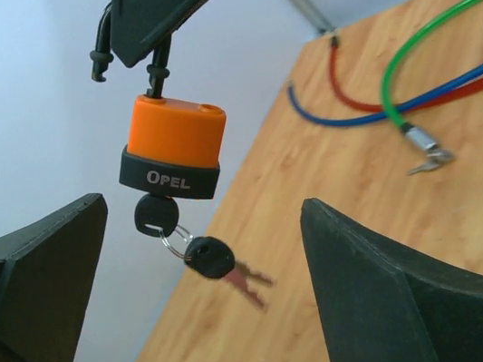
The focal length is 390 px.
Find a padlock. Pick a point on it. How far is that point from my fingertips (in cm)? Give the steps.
Where the fingertips would meet: at (197, 201), depth: about 14.9 cm
Padlock: at (169, 162), depth: about 17.4 cm
Forward = object depth - fingertip depth = 17.4 - 14.9 = 2.5 cm
Right of the fingertips: about -1.3 cm
Down from the fingertips: about -1.4 cm
Straight-line distance = sqrt(forward^2 + right^2 + down^2) = sqrt(2.5^2 + (-1.3)^2 + (-1.4)^2) = 3.1 cm
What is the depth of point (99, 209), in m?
0.145
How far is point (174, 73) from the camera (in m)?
0.804
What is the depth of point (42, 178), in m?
0.669
